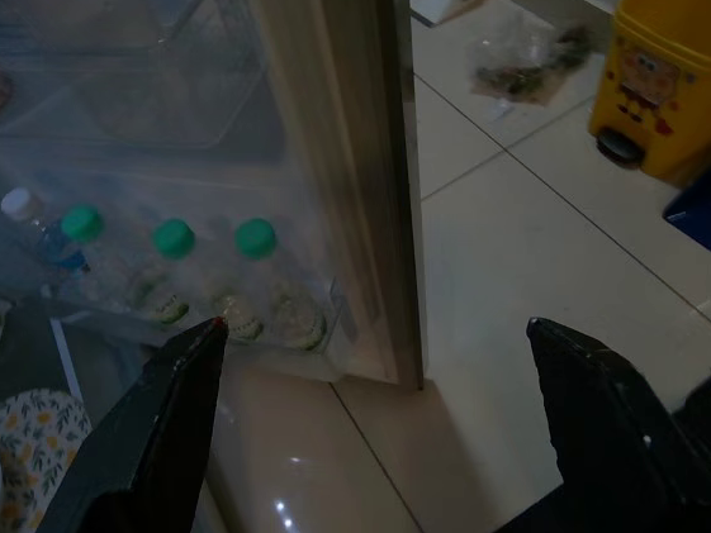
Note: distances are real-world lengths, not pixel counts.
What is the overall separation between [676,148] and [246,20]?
97.2 centimetres

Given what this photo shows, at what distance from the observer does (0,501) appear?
548 mm

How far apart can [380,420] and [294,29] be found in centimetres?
72.7

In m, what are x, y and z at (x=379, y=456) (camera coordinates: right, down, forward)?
(0.040, 0.321, 0.846)

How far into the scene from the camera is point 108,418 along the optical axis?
0.241 feet

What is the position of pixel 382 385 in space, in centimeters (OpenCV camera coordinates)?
(4.7, 21.4, 90.4)

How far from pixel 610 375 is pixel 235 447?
2.921 feet

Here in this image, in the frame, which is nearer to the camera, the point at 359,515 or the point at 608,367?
the point at 608,367

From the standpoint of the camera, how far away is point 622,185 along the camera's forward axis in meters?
1.04

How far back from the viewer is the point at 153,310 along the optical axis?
1.727 ft

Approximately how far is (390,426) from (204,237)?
22.38 inches

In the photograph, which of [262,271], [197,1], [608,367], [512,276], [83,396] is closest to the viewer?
[608,367]

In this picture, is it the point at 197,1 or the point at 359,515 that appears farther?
the point at 359,515

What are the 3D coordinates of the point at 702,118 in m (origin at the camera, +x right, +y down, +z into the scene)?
(0.618, -0.264, 0.913)

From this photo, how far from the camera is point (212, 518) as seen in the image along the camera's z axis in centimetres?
77.6

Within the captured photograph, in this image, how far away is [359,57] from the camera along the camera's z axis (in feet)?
0.98

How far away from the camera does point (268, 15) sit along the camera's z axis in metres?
0.26

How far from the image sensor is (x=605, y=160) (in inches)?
42.39

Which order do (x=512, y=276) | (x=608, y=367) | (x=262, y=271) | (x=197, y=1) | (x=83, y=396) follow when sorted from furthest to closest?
(x=512, y=276)
(x=83, y=396)
(x=262, y=271)
(x=197, y=1)
(x=608, y=367)

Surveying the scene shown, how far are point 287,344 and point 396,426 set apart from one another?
0.43m

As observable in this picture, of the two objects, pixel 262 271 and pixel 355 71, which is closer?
pixel 355 71

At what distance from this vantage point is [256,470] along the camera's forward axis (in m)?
0.86

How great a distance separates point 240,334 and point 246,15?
331 millimetres
